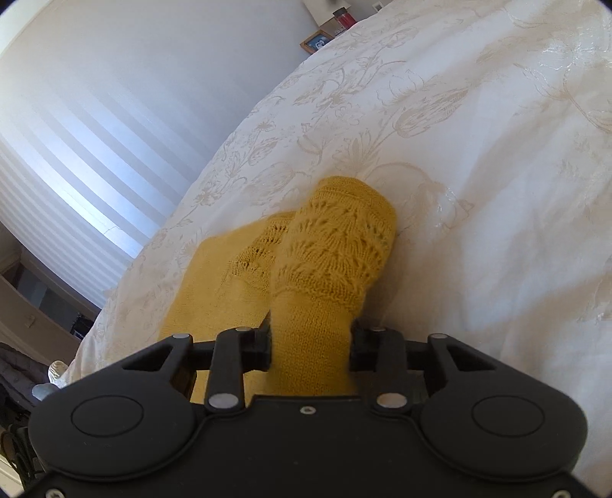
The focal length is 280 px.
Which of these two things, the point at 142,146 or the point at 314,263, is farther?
the point at 142,146

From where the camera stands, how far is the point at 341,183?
0.128 m

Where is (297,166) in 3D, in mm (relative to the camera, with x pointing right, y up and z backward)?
(-13, 82, -269)

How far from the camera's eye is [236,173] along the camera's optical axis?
16.29 inches

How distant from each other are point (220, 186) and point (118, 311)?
32.4cm

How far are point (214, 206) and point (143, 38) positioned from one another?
3.924ft

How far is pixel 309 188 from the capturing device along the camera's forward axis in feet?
0.749

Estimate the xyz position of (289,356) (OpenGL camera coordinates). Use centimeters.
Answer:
(-0.7, -3.6, -9.5)

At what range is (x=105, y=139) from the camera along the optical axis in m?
0.948

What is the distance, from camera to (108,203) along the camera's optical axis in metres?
1.041

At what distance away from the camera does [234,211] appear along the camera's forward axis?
32.2 cm

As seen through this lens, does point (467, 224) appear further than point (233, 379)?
Yes

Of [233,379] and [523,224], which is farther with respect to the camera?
[523,224]

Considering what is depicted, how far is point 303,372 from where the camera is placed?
0.298ft

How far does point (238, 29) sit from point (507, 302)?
1519mm

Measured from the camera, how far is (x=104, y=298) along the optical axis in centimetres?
151.6

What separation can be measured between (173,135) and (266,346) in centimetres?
127.7
